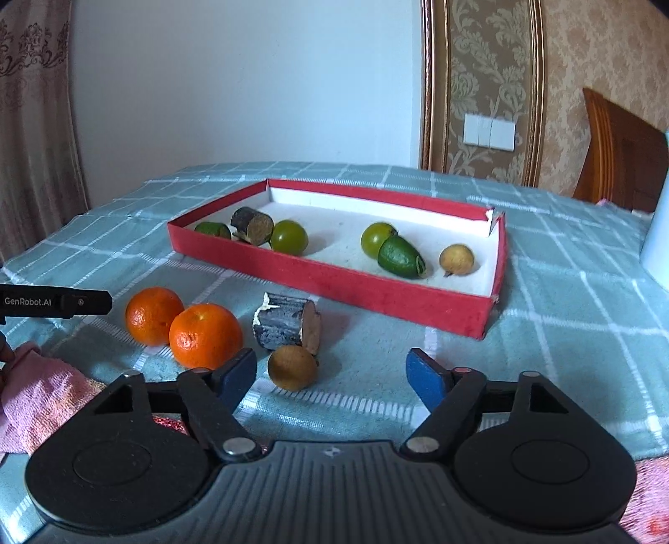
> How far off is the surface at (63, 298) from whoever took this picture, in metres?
Around 0.144m.
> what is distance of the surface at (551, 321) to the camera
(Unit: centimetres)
20.2cm from the camera.
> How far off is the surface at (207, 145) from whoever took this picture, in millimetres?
It's 872mm away.
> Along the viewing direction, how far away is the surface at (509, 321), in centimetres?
20.7cm.
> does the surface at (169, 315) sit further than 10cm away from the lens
Yes.
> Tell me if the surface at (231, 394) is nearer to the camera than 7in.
Yes.
